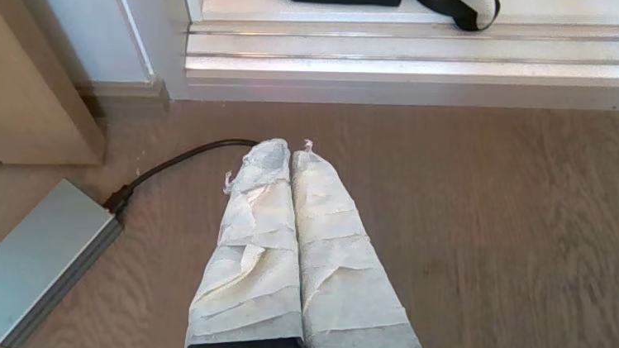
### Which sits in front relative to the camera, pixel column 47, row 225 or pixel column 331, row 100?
pixel column 47, row 225

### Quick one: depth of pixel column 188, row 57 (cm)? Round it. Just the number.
81

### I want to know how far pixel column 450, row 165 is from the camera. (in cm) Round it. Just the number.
83

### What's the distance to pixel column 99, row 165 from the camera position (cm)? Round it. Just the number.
80

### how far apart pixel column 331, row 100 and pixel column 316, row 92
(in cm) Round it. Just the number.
3

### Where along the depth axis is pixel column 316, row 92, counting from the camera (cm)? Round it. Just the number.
85

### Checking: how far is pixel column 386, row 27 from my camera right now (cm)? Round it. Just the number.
84

